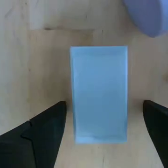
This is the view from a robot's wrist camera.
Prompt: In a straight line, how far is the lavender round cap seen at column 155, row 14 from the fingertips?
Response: 6.6 cm

